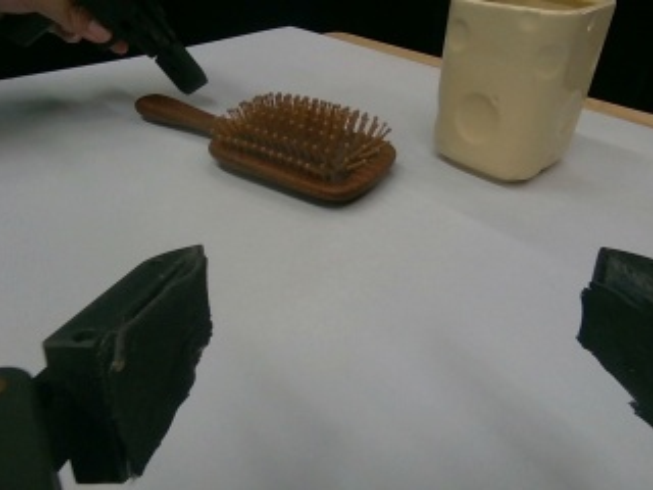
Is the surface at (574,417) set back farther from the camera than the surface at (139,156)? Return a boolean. False
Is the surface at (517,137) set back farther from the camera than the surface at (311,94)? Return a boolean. False
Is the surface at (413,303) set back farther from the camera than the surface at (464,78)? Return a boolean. False
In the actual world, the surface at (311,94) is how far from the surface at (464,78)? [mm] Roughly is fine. 195 mm.
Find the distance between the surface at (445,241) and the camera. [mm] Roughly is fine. 252 mm.
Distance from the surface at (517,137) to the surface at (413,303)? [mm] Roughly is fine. 137 mm.
